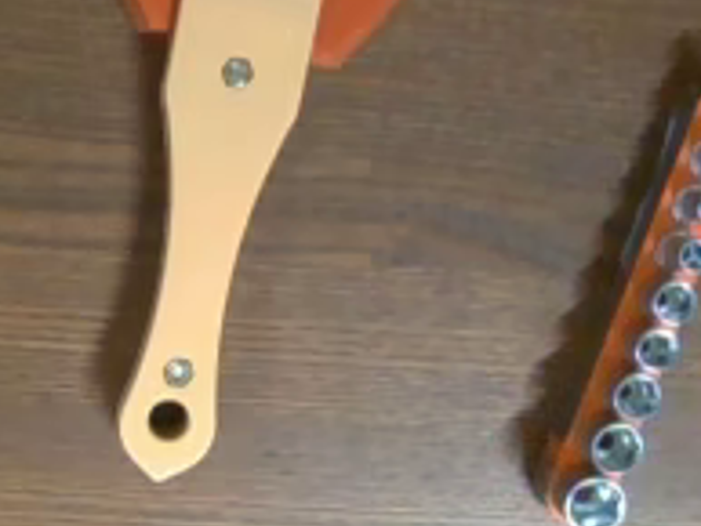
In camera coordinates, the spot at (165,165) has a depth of 30.8 centimeters.
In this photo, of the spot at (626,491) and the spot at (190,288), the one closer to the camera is the spot at (190,288).
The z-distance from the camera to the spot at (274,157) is 29.9 centimeters.
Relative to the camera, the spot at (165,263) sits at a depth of 29.7 centimeters.
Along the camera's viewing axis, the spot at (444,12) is 32.1 centimeters out.
